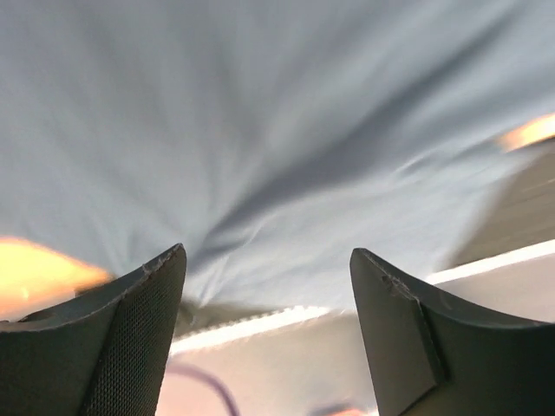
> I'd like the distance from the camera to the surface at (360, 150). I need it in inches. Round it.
8 inches from the camera.
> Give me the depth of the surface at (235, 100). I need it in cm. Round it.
19 centimetres or so.
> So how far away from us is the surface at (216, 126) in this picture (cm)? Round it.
Depth: 19 centimetres.
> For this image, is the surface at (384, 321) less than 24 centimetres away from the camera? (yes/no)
yes
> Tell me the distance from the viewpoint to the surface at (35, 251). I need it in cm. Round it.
25 centimetres, roughly.
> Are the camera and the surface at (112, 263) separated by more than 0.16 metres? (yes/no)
yes
